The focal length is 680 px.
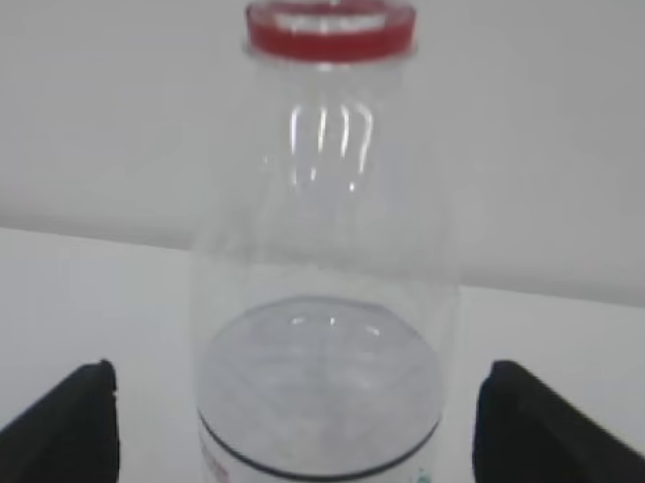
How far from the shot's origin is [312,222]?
1.468ft

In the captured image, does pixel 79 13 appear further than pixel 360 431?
Yes

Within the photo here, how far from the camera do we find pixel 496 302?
420 millimetres

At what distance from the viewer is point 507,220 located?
422 millimetres

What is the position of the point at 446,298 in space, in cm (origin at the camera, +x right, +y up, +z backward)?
(7.6, -3.5, -42.3)

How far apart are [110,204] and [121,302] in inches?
3.58

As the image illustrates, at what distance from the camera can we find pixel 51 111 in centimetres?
44.0

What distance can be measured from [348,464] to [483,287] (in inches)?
12.55

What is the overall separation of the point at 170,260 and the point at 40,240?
9.9 cm

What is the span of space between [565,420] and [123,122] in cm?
38.9

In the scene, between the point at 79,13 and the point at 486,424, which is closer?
the point at 486,424

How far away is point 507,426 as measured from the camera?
0.105 m

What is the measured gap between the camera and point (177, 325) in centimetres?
39.2

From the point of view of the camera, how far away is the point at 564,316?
1.344ft

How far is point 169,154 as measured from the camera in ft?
1.447

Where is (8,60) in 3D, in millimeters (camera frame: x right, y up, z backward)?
(-198, 115, -426)

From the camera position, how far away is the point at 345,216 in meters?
0.440

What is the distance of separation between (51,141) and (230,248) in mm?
139

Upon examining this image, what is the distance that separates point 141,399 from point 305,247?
16.1cm

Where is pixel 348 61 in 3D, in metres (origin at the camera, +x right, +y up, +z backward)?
(0.014, 0.102, -0.388)
